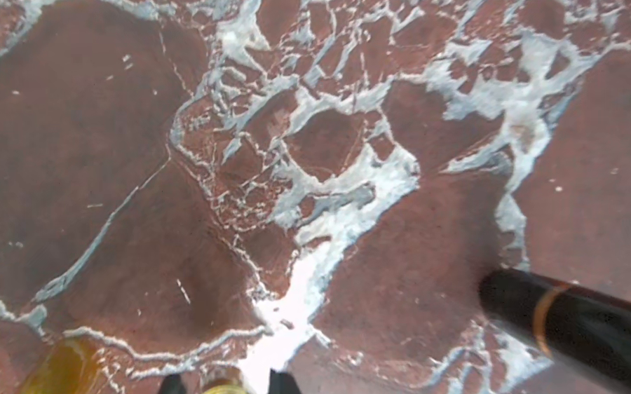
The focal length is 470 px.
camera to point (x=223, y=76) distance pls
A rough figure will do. 15 cm
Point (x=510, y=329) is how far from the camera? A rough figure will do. 16 cm
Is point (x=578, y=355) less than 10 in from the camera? yes
